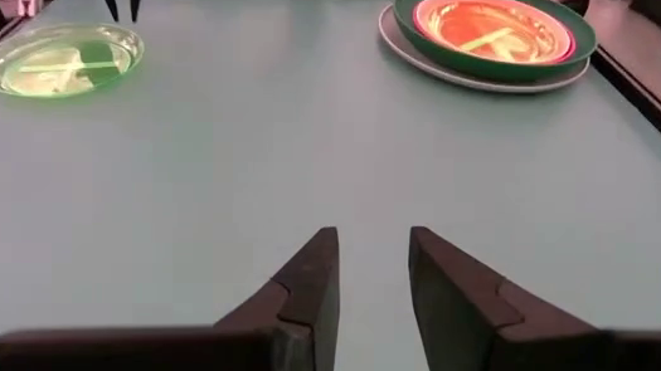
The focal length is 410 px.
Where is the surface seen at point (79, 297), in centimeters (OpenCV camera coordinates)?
(-15.6, 7.0, 25.4)

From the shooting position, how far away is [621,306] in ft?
0.888

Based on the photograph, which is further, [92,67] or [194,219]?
[92,67]

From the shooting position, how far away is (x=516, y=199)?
0.338m

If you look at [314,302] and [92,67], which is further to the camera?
[92,67]

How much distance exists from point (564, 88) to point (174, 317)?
0.471m

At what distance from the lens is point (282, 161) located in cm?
35.5

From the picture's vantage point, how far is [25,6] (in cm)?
52.2

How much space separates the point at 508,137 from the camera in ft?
1.304

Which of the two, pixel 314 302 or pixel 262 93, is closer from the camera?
pixel 314 302

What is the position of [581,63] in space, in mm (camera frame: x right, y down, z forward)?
(277, -135, 451)

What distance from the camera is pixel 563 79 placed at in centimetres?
45.7

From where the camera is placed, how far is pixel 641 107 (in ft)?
1.469

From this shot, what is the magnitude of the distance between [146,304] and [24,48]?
39.1 centimetres

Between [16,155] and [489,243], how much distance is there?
388 mm

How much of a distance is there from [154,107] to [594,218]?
1.328ft

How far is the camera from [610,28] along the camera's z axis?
8.604 feet

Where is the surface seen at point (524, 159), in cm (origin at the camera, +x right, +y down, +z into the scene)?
(17.8, -2.4, 37.5)

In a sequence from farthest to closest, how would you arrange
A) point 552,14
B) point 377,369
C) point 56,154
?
point 552,14
point 56,154
point 377,369

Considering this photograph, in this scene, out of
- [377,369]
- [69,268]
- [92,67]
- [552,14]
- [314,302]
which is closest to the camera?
[314,302]

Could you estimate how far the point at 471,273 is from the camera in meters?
0.078

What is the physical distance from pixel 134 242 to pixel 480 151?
0.301 m

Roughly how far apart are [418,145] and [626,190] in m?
0.183
